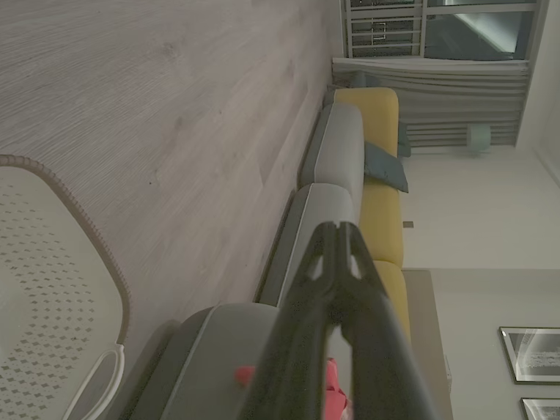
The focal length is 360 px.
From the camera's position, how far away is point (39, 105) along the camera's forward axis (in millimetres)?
586

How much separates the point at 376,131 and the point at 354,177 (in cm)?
117.2

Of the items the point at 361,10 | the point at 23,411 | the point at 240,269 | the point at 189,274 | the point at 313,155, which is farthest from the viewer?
the point at 361,10

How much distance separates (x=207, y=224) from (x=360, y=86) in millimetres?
2955

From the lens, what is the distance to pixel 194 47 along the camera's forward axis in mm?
1016

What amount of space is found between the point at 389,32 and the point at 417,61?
18.91 inches

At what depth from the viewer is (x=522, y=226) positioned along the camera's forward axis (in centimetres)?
284.6

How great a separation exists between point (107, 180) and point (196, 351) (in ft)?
1.245

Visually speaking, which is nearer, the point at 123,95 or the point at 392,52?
the point at 123,95

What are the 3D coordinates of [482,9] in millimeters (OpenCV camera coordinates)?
(2295, -2311, 3591)

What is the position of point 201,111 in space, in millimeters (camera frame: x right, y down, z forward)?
(-223, -285, 1057)

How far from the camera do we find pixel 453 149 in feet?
13.504

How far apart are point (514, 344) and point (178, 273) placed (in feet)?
7.975

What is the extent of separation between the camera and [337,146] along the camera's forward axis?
234.9cm

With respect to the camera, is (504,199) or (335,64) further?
(335,64)

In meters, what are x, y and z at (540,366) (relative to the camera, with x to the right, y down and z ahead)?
(1.714, 1.055, 2.128)

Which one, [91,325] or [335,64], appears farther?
[335,64]

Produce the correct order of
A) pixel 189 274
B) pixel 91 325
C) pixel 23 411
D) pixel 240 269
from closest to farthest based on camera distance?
pixel 23 411 → pixel 91 325 → pixel 189 274 → pixel 240 269

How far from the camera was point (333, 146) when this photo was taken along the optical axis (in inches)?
92.56

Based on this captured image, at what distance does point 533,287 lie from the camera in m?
2.548

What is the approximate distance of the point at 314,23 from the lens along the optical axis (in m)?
2.770

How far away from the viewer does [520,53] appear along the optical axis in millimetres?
3736

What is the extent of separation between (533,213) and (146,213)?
133.29 inches
